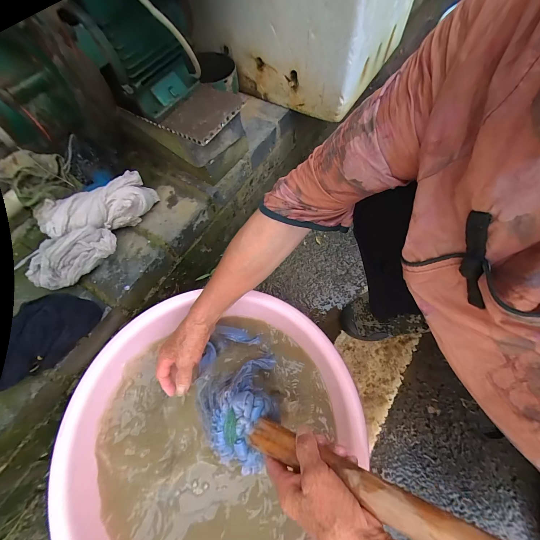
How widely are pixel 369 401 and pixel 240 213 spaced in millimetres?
498

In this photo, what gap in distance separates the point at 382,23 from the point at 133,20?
429mm

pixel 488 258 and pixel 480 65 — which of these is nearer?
pixel 480 65

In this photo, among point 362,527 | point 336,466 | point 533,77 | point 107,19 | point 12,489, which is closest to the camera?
point 533,77

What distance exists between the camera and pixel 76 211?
40.2cm

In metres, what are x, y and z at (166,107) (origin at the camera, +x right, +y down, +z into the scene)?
(-0.166, -0.261, 0.410)

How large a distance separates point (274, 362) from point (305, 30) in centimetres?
57.3

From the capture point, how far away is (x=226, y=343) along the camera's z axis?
1.592 ft

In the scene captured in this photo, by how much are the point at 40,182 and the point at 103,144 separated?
0.130 m

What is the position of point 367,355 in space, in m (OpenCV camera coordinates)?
(0.209, 0.183, 0.550)

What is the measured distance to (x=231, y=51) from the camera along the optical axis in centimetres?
54.6

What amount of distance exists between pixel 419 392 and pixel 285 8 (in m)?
0.764

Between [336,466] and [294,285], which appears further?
[294,285]

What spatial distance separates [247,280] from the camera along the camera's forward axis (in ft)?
1.157

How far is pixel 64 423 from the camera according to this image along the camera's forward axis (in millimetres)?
398

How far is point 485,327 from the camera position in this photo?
7.84 inches

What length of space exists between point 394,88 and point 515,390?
0.244 meters

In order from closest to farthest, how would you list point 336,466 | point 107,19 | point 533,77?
point 533,77
point 336,466
point 107,19

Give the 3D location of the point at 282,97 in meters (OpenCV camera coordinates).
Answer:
(0.027, -0.379, 0.563)

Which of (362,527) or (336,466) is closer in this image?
(362,527)

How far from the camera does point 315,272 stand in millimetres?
639

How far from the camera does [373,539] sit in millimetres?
211

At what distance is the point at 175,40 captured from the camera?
363 millimetres
